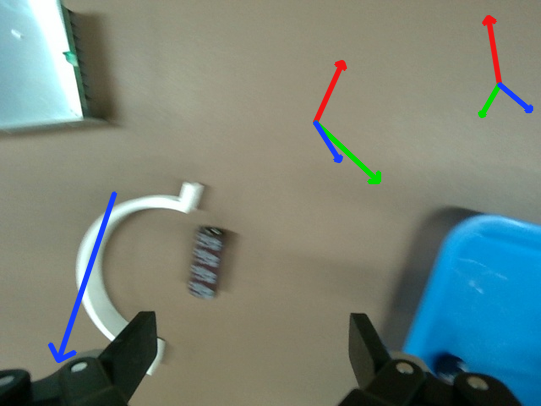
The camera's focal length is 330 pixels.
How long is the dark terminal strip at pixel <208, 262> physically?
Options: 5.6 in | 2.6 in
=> 2.6 in
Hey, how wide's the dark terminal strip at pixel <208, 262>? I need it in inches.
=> 1.0 in
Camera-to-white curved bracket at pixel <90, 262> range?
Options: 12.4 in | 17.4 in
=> 12.4 in
